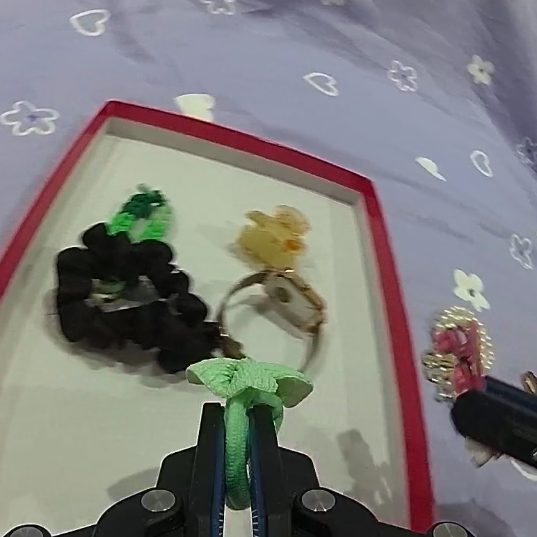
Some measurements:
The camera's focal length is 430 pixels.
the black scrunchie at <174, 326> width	7 centimetres
